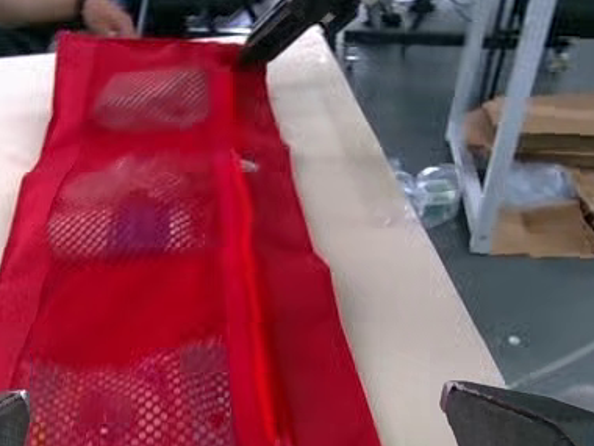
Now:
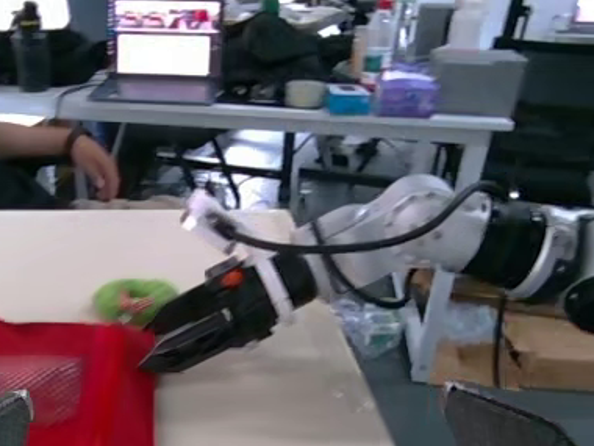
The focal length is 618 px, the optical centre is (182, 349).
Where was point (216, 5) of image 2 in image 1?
out of view
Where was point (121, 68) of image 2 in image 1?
out of view
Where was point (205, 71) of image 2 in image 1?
out of view
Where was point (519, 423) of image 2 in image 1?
on the gripper
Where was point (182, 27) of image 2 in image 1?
out of view
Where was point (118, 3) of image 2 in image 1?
out of view
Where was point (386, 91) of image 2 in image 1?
out of view
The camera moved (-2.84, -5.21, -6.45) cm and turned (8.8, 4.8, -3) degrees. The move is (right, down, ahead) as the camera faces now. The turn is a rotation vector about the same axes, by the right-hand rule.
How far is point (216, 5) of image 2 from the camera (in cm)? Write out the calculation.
Same point in image 1: out of view, so can't triangulate
Depth ~ 146.4 cm
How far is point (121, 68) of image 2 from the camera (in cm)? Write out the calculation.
Same point in image 1: out of view, so can't triangulate
Depth ~ 157.1 cm
